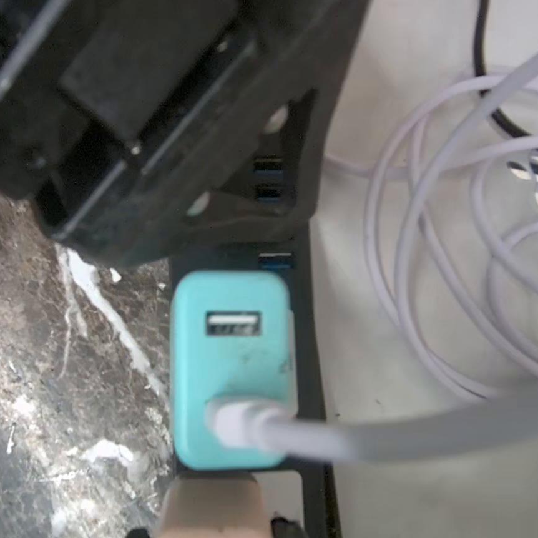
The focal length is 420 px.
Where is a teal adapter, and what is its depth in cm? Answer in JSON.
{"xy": [232, 312], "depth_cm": 9.6}
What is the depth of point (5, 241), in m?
0.171
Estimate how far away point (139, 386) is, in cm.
16.7
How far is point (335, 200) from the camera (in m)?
0.161
